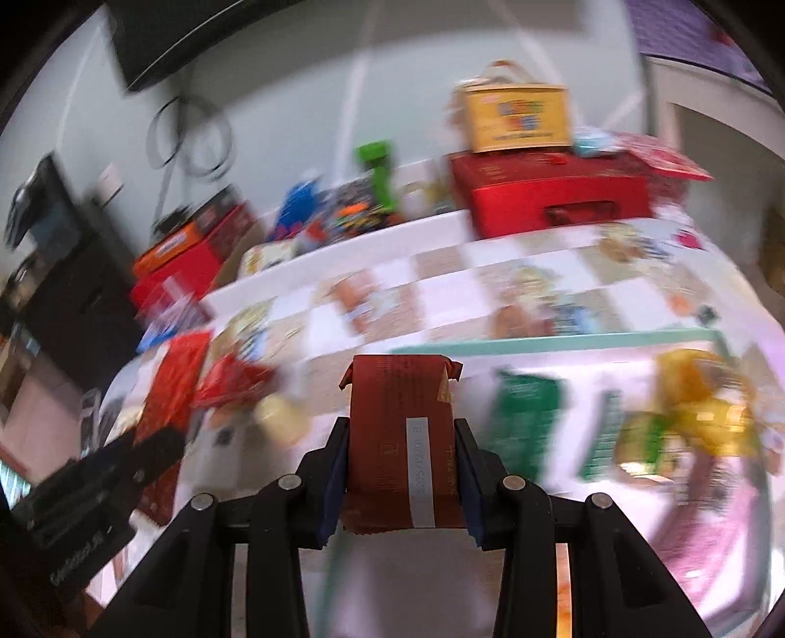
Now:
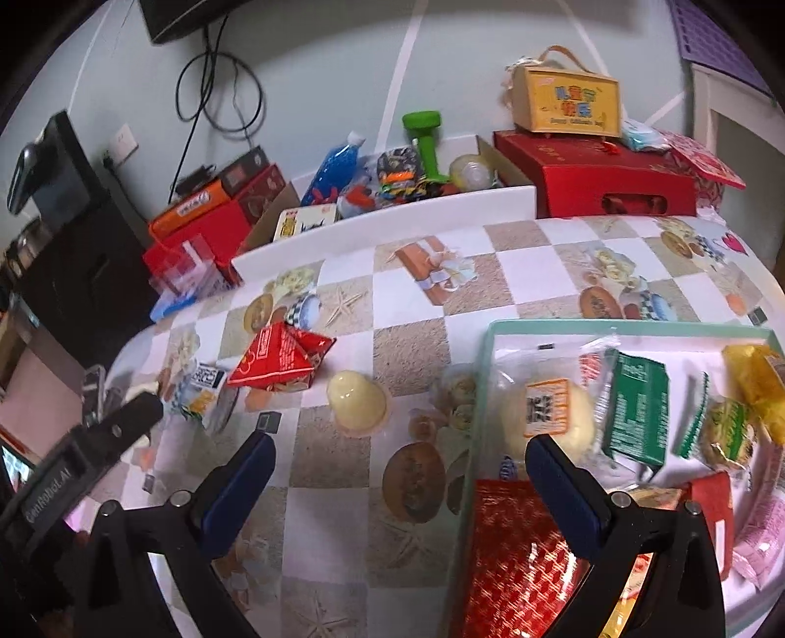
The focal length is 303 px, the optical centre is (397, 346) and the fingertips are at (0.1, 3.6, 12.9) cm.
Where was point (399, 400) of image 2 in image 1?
[318, 419]
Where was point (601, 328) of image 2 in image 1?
[498, 348]
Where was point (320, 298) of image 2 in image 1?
[269, 332]
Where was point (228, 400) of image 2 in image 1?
[197, 420]
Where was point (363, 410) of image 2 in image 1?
[285, 428]
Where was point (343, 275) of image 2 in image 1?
[289, 310]
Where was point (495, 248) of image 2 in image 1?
[420, 276]
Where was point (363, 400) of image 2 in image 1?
[283, 419]
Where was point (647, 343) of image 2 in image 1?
[552, 359]
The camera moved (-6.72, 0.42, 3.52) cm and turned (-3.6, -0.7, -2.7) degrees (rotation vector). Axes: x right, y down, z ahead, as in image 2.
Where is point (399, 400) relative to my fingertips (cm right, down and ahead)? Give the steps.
In image 1: (318, 419)
Lens distortion: small
With the camera's turn undone = (318, 419) rotated by (3.6, 0.7, 2.7) degrees = (320, 395)
Parallax in x = 320 - 399 = -79 px
Pixels from centre = 320 - 397 = -77 px
Depth = (focal length * move right - pixels from centre * move ahead) / parallax = (303 * (-6.72) - (-77) * 3.52) / (-79) = (-2036.16 - (-271.04)) / (-79) = -1765.12 / (-79) = 22.3 cm
Right of the camera = (x - centre x) * depth / focal length = (399 - 397) * 22.3 / 303 = 0.1 cm
Down from the camera = (y - centre y) * depth / focal length = (400 - 346) * 22.3 / 303 = 4.0 cm
Offset = (right, down, depth) - fingertips = (0.1, 4.0, 22.3) - (0.1, 3.6, 12.9) = (0.0, 0.4, 9.4) cm
If I closed now, would that point be between the fingertips? no
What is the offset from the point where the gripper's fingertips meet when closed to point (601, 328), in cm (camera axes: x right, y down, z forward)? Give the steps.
In image 1: (498, 348)
Lens distortion: too large to triangulate
Depth ~ 17.5 cm
Right of the camera ~ 14.1 cm
Down from the camera ~ -1.3 cm
Offset = (right, down, depth) - fingertips = (14.1, -1.3, 17.5) - (0.1, 3.6, 12.9) = (14.0, -4.9, 4.6) cm
If I closed now, would that point be between the fingertips? no
